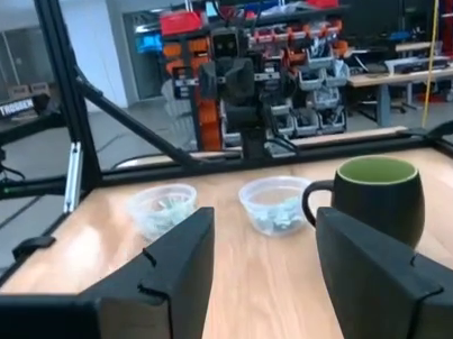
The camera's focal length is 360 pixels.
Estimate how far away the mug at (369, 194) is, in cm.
37.3
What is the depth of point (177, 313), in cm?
6.3
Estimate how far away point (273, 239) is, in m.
0.491
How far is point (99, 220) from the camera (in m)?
0.629
